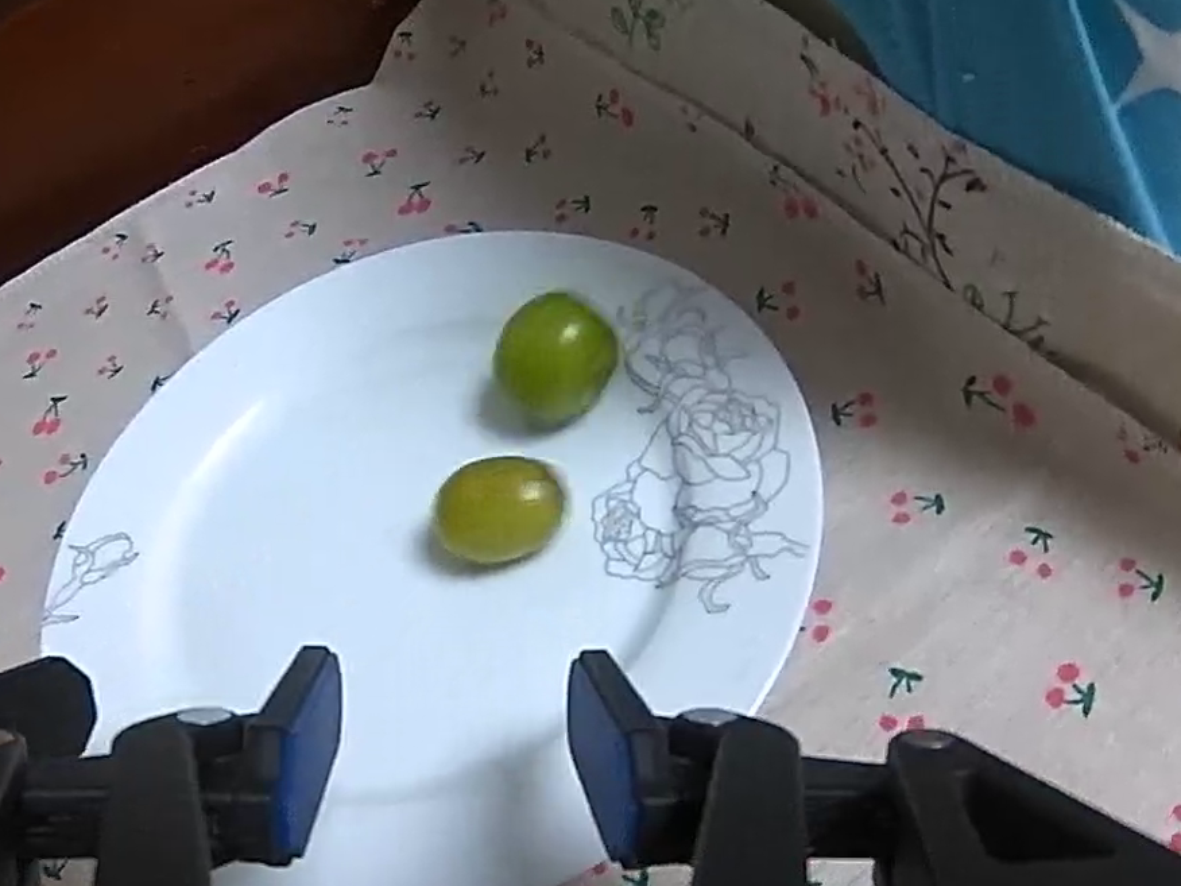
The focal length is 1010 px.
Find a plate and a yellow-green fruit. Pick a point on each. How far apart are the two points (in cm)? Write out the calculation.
Plate: pixel (254, 518), depth ≈ 27.7 cm
Yellow-green fruit: pixel (500, 506), depth ≈ 22.8 cm
Gap in the image plane ≈ 6.6 cm
Depth gap = 27.7 − 22.8 = 4.9 cm
Distance = √(gap in the image plane² + depth gap²) = √(6.6² + 4.9²) = 8.2 cm
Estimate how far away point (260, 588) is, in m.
0.260
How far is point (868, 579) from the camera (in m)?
0.203
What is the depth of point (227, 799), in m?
0.097
